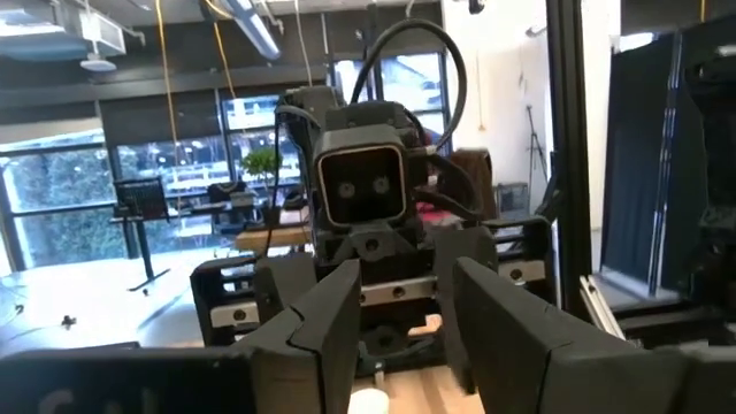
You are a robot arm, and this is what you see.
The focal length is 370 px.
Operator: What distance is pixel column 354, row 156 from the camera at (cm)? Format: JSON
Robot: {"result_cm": 19.3}
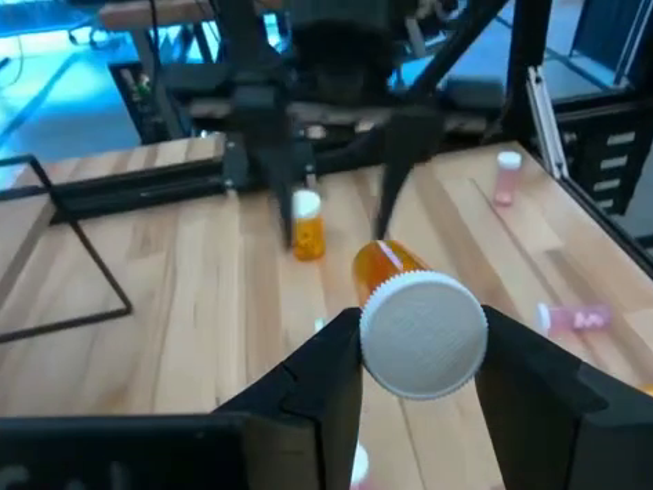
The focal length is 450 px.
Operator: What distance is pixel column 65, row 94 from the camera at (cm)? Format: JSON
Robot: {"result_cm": 324.2}
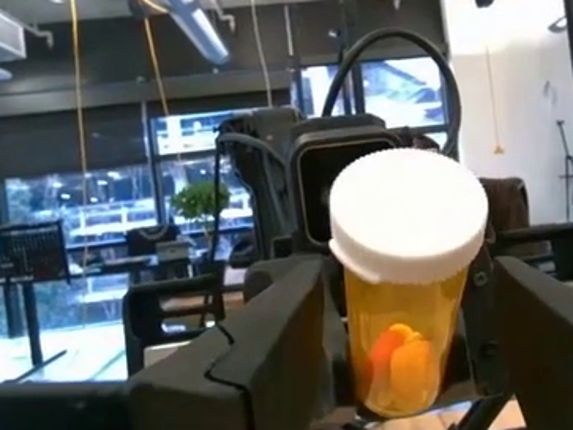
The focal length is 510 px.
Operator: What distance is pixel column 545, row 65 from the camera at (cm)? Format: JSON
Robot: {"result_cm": 424.7}
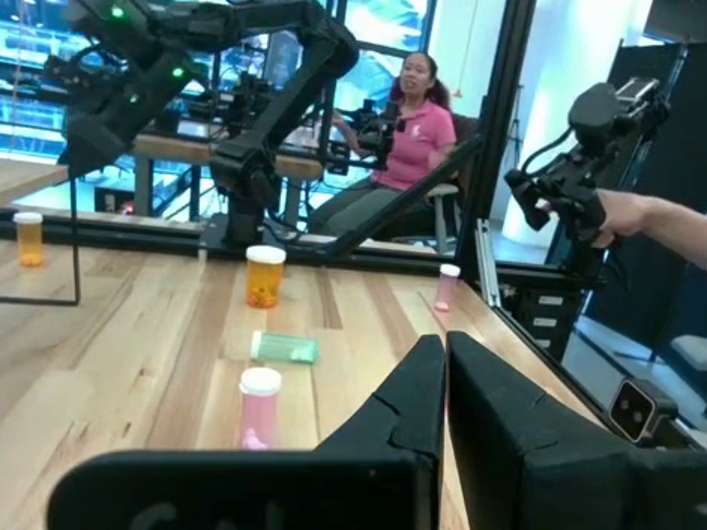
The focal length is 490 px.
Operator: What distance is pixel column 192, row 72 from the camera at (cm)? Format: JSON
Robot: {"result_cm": 59.7}
